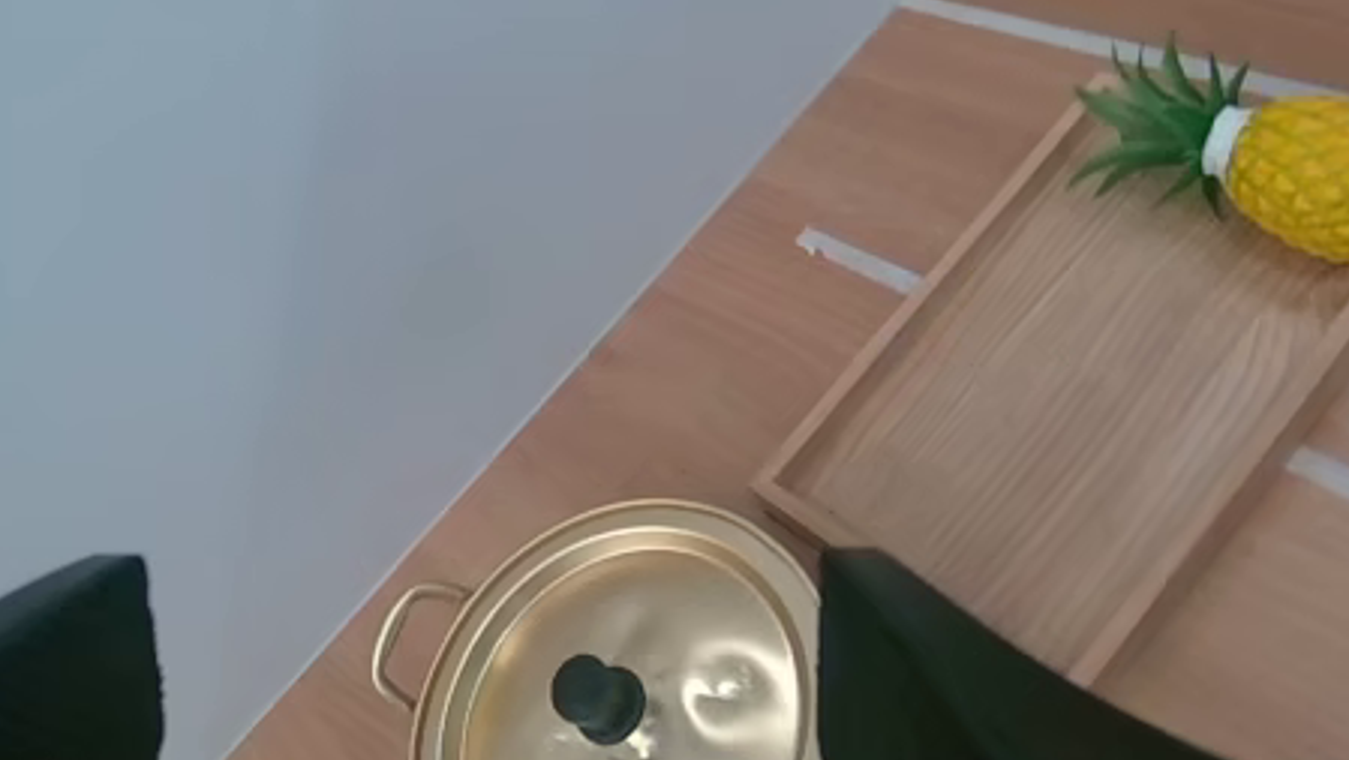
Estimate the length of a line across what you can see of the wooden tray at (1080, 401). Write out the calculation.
Actual span ≈ 16.4 cm
Edges: (977, 220), (1273, 470)
Span in pixels = sqrt((1273 - 977)^2 + (470 - 220)^2) = 387 px
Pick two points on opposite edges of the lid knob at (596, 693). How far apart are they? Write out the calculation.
Actual span ≈ 3.3 cm
Edges: (563, 664), (633, 726)
Span in pixels = sqrt((633 - 563)^2 + (726 - 664)^2) = 94 px
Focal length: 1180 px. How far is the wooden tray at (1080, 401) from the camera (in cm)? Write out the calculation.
Distance from the camera = focal length * actual span / span in pixels = 1180 * 16.4 / 387 = 50.0 cm
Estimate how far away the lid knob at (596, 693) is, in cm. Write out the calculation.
Distance from the camera = focal length * actual span / span in pixels = 1180 * 3.3 / 94 = 41.4 cm
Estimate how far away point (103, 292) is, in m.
0.446
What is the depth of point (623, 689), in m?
0.405
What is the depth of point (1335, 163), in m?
0.425
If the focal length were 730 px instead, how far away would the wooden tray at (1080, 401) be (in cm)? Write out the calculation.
Distance from the camera = focal length * actual span / span in pixels = 730 * 16.4 / 387 = 30.9 cm
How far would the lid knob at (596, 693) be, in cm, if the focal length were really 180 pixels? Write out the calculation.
Distance from the camera = focal length * actual span / span in pixels = 180 * 3.3 / 94 = 6.3 cm
